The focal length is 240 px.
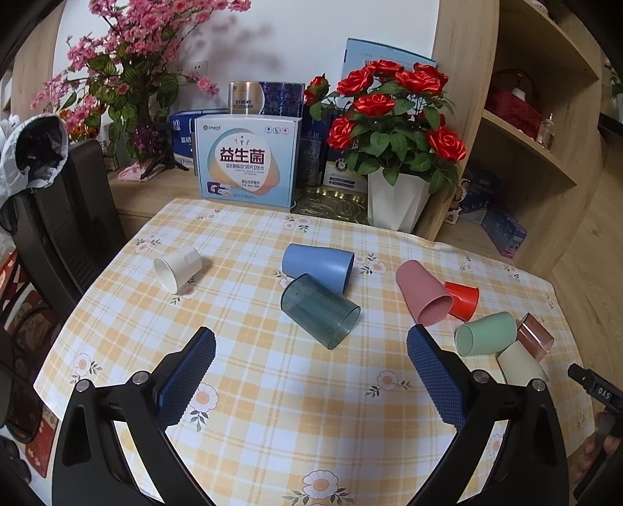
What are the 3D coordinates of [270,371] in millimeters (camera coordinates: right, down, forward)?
(-50, 144, 281)

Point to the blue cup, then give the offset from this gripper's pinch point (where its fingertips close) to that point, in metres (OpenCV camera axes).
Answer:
(317,267), offset (0.012, -0.022, 0.227)

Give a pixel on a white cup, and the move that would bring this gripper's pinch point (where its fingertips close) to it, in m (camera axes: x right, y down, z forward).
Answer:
(177, 267), offset (-0.201, -0.021, 0.196)

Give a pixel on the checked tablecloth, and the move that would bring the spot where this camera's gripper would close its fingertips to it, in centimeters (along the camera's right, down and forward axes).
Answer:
(273, 409), offset (-4.3, 14.5, 11.2)

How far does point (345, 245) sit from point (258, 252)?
0.180m

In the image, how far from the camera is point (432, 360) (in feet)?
0.277

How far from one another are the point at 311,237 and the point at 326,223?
0.068m

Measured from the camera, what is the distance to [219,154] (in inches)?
21.82

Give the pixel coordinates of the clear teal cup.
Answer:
(319, 310)

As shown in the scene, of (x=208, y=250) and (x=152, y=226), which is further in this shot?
(x=152, y=226)

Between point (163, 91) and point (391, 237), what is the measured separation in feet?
2.988

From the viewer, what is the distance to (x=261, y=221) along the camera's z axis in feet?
1.748

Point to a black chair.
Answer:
(62, 218)

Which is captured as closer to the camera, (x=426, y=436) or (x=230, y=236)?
(x=426, y=436)

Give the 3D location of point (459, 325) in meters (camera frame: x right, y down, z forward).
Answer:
(0.274, 0.123, 0.366)

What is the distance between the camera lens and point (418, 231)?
1.882 feet

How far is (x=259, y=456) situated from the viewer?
19.4 centimetres

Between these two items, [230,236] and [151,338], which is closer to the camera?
[151,338]

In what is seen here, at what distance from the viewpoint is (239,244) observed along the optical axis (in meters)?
0.463

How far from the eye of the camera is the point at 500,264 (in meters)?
0.539

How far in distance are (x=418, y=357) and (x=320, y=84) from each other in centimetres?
55.0

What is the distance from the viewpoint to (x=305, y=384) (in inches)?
10.77
